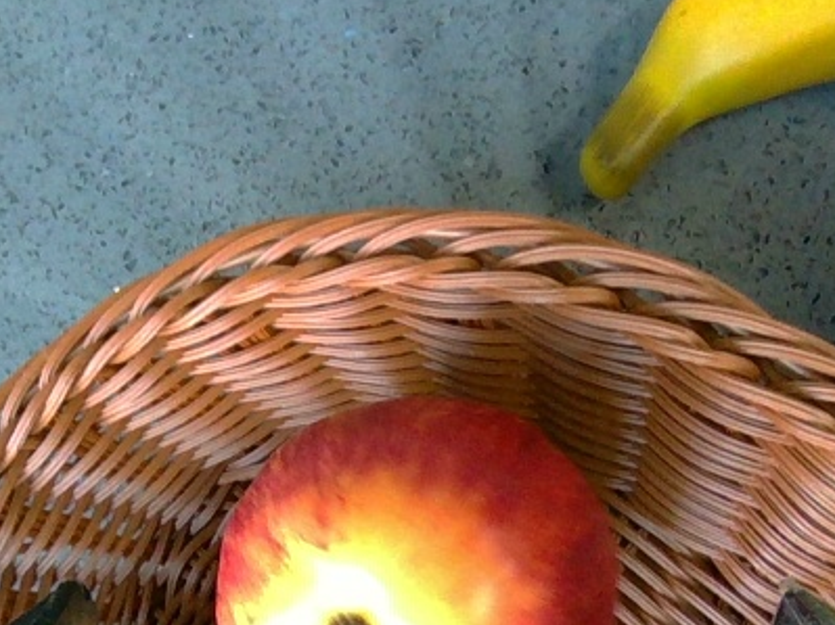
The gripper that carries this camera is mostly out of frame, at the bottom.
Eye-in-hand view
Gripper-to-banana near (796, 7) alignment offset, please.
9.2 cm to the right, then 6.1 cm up
What forward advance puts the fingertips level with the banana near (796, 7)?
13.3 cm
How far would the fingers have to move in a straight line to touch the apple basket near (754, 458)?
8.5 cm
